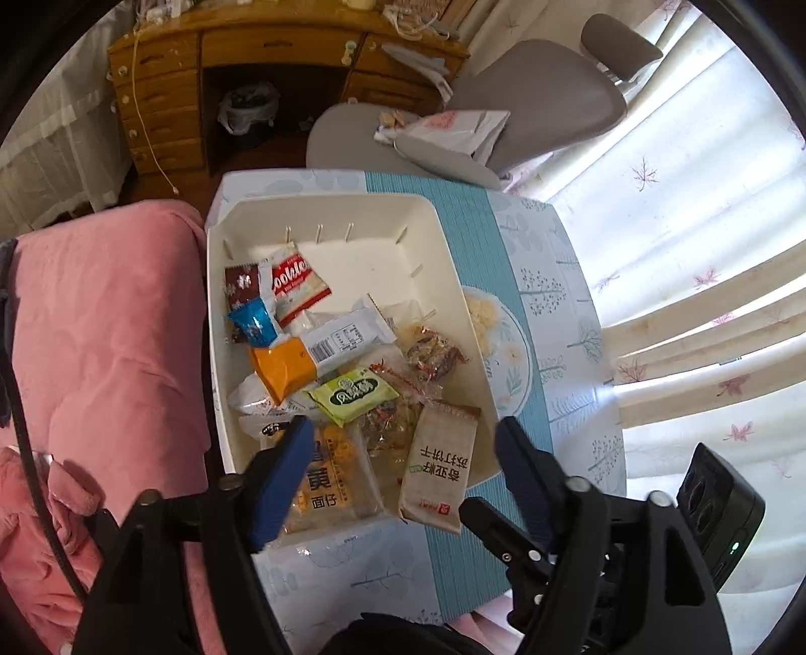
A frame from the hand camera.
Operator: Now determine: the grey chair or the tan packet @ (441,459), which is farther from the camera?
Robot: grey chair
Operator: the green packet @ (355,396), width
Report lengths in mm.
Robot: 39
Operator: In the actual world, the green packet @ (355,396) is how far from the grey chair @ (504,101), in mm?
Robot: 805
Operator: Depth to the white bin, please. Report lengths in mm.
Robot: 330
